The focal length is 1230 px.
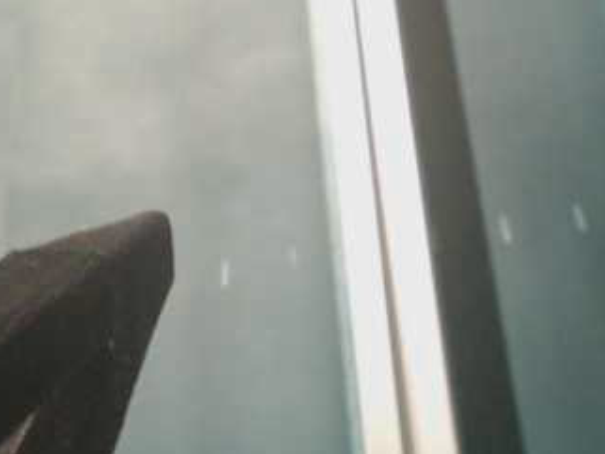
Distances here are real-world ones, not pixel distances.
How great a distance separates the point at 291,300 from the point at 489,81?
0.430 ft

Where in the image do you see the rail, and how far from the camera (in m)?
(383, 232), 0.434 m

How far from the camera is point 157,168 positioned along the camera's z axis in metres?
0.528

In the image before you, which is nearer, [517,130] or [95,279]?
[95,279]

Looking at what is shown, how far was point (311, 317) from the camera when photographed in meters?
0.476

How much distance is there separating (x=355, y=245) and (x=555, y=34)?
0.526ft

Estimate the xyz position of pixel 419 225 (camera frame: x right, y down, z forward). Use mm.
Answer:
(42, -1, 435)

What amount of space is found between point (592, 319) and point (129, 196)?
0.199 m

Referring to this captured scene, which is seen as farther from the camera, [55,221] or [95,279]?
[55,221]

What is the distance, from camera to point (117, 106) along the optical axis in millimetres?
550

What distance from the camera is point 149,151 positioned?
1.750 ft

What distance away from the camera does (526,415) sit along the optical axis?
1.446 ft

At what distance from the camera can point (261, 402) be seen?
462 mm

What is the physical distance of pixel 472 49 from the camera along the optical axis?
21.03 inches

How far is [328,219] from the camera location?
49.9cm

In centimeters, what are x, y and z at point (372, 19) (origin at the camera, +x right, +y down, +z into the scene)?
(2.8, -8.2, 48.3)

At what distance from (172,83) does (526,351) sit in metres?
0.205

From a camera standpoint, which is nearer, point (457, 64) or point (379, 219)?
point (379, 219)
